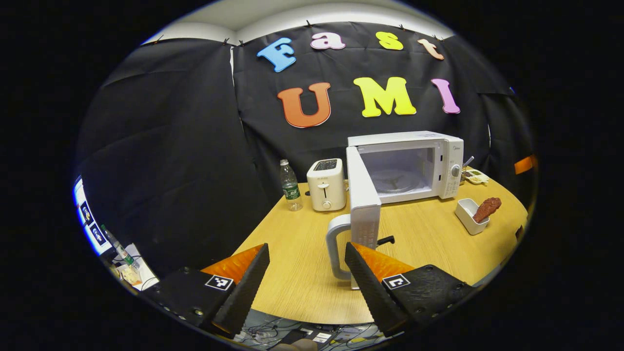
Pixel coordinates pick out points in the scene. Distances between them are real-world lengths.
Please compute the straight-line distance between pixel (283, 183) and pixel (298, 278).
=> Taking depth into account, pixel (283, 183) and pixel (298, 278) are 36.3 cm apart.
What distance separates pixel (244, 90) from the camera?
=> The camera sees pixel (244, 90) at a depth of 74.2 cm.
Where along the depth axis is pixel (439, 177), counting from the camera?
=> The range from the camera to pixel (439, 177) is 40.2 cm.
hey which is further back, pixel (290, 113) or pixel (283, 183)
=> Between pixel (290, 113) and pixel (283, 183), the one lying at greater depth is pixel (290, 113).
